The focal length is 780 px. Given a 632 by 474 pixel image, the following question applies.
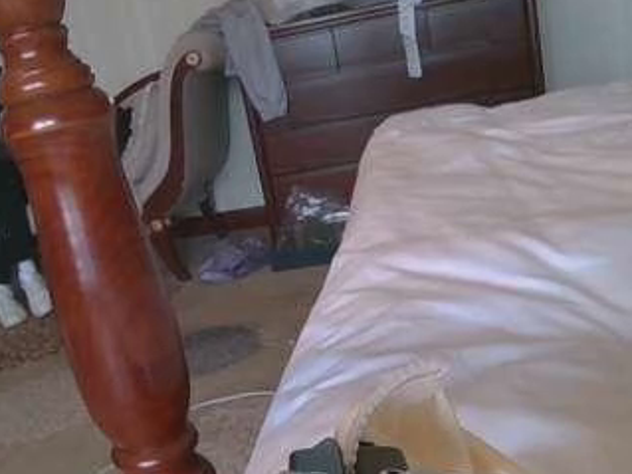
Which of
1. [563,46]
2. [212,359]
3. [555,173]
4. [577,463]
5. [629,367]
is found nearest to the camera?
[577,463]

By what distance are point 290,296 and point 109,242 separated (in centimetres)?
206.0

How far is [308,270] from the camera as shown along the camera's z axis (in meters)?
2.928

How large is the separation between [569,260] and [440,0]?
2.491 metres

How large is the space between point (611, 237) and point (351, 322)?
238 mm

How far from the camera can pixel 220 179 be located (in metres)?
3.735

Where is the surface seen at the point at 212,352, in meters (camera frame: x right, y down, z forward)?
(-0.306, 0.344, 2.309)

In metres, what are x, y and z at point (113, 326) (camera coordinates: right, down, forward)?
(-0.164, 0.073, 0.627)

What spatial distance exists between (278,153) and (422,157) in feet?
6.441

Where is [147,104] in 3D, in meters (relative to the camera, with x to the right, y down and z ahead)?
(-0.640, -0.502, 2.988)

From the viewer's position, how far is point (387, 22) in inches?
118.03

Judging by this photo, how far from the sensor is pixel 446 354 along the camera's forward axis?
0.526m

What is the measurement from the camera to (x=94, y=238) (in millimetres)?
613

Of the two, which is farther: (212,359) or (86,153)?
(212,359)

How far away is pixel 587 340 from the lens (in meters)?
0.523

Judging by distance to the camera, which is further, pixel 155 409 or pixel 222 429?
pixel 222 429

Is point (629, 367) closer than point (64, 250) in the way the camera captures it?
Yes

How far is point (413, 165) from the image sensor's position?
1.205 m

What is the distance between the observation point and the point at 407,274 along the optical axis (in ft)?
2.292

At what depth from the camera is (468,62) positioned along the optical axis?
3.011 meters

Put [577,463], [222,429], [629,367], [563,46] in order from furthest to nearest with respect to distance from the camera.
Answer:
[563,46]
[222,429]
[629,367]
[577,463]

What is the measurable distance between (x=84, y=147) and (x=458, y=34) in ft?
8.476

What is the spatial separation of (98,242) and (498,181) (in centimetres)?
55.0
